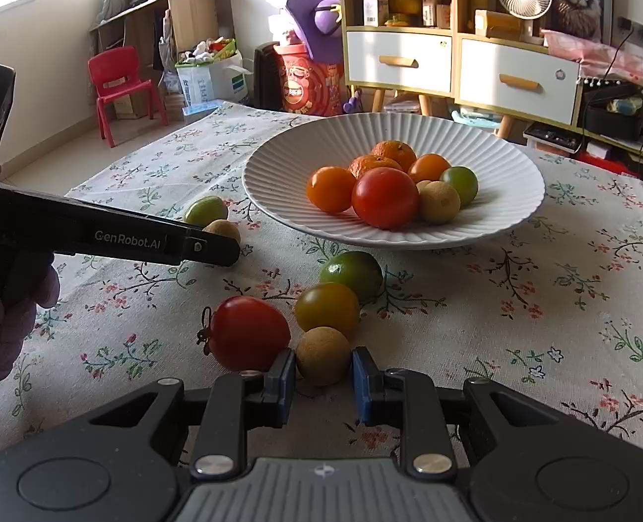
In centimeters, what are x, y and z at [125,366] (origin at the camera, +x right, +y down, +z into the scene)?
(-10.5, 5.6, 17.3)

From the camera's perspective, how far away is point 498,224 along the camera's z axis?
0.18 metres

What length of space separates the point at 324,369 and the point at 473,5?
1.24 meters

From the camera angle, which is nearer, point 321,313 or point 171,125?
point 321,313

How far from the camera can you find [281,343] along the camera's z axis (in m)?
0.16

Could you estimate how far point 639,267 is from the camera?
0.19 meters

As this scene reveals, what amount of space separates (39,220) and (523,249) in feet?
0.86

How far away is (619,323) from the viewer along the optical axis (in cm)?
15.7

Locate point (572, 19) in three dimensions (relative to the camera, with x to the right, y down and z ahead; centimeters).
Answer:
(81.6, -80.0, 79.6)

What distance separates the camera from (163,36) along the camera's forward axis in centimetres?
140.4

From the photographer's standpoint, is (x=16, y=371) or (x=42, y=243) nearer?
(x=42, y=243)

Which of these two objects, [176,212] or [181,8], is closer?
[176,212]

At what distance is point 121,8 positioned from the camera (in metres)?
1.69

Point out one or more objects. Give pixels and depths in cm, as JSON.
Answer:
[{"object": "olive tomato", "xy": [327, 309], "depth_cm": 16.8}, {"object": "tan round fruit", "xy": [323, 356], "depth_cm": 14.0}, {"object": "red tomato", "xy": [249, 333], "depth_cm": 15.4}]

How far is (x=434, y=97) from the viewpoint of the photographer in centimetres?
108.4

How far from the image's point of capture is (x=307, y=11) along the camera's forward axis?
43.35 inches

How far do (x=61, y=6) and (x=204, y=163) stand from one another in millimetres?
2403

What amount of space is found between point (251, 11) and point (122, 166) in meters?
1.52
